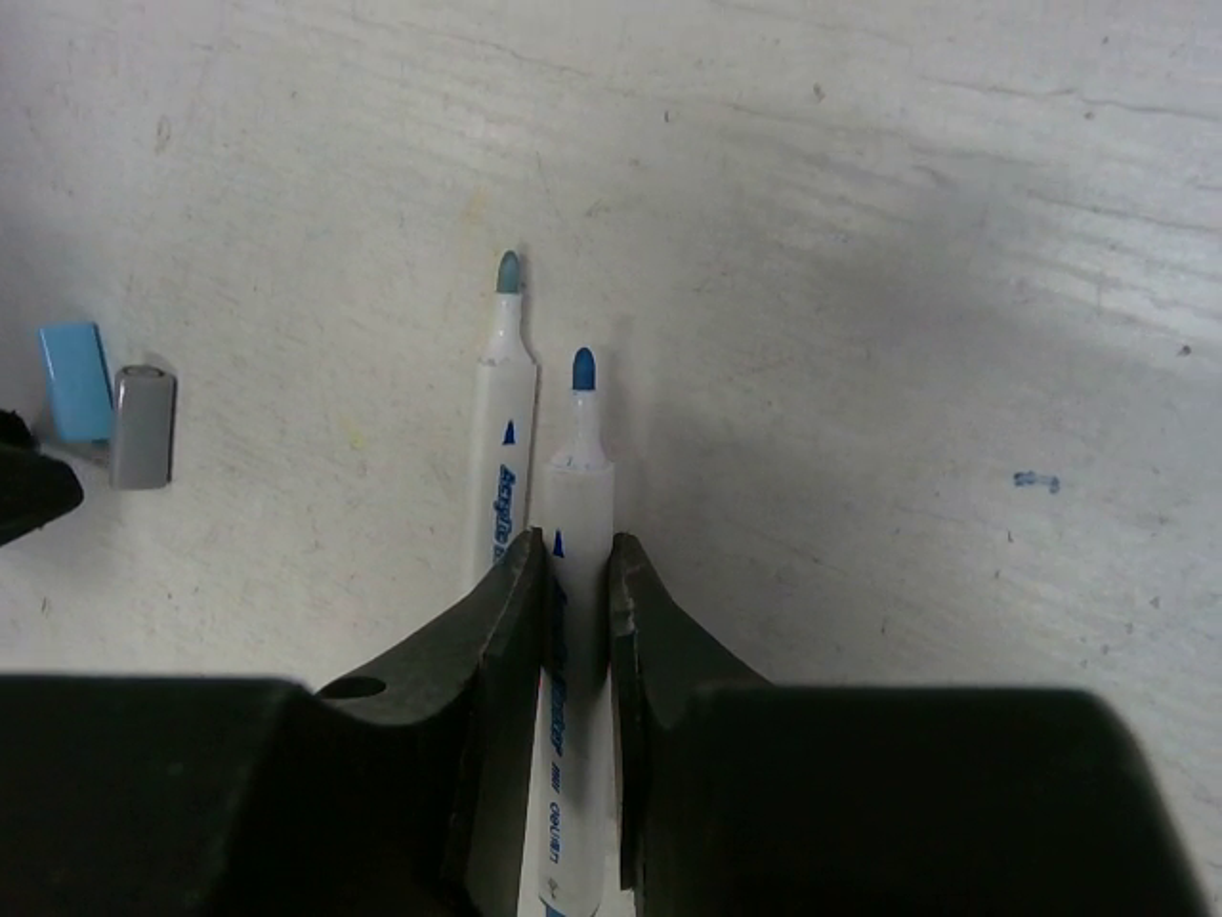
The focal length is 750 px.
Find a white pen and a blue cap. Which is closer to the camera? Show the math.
White pen: pixel (506, 373), depth ≈ 14.2 cm
Blue cap: pixel (79, 381), depth ≈ 18.8 cm
Compare the depths: 14.2 < 18.8
Closer: white pen
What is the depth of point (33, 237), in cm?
19.4
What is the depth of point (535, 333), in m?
0.147
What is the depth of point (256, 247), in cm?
16.7
